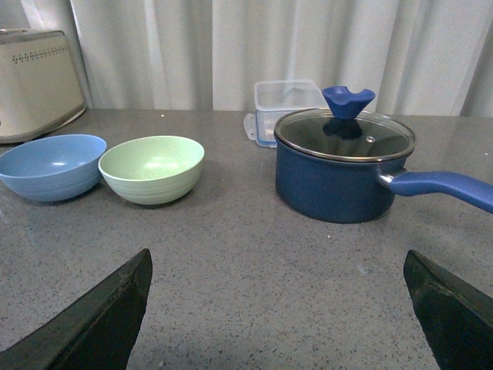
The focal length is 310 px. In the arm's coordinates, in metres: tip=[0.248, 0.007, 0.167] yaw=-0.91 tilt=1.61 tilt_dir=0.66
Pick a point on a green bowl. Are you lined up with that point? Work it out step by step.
Green bowl: at (152, 169)
Where the gripper would land, going straight down: below the picture
Offset right in the picture ~ -0.150 m
Offset up in the picture ~ 0.330 m
Picture right, in the arm's axes = (cos(yaw), sin(yaw)) = (cos(-0.91), sin(-0.91)) = (0.614, -0.790)
Picture up, in the arm's axes = (-sin(yaw), cos(yaw)) = (0.790, 0.614)
Move = offset right * picture right + offset up * picture up = -0.150 * (0.614, -0.790) + 0.330 * (0.790, 0.614) = (0.169, 0.321) m
New position = tip + move = (0.248, 0.007) + (0.169, 0.321) = (0.417, 0.328) m
Length of the move = sqrt(0.169**2 + 0.321**2) = 0.363 m
Lined up (within 0.02 m)? 0.363 >= 0.02, so no
